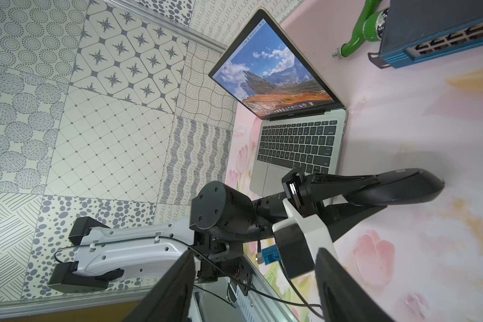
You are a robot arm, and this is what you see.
What distance is the laptop at [264, 71] from the robot's fingertips?
Answer:
328mm
